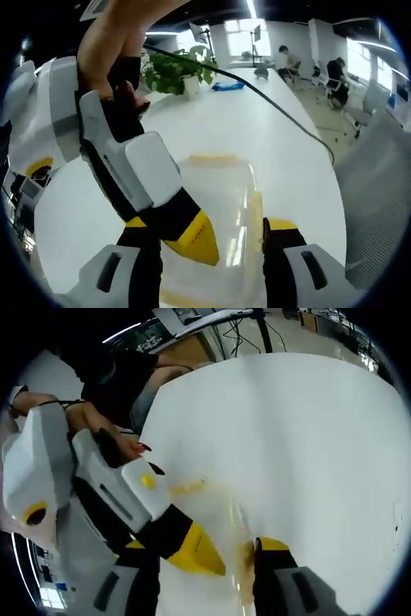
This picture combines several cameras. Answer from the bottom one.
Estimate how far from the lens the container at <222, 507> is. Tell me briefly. The container at <222, 507> appears at a camera distance of 18.0 centimetres.
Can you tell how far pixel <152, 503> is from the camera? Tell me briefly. In this image, the depth of pixel <152, 503> is roughly 5.9 centimetres.
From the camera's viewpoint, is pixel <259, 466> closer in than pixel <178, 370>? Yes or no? Yes.
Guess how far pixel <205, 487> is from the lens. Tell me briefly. In camera coordinates, pixel <205, 487> has a depth of 20.2 centimetres.
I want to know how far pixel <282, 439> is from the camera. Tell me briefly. In this image, the depth of pixel <282, 439> is roughly 18.1 centimetres.
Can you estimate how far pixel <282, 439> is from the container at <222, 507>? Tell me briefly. The direct distance between the container at <222, 507> and pixel <282, 439> works out to 13.7 centimetres.
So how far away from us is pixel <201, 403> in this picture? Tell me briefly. Measured from the camera, pixel <201, 403> is 28.4 centimetres away.
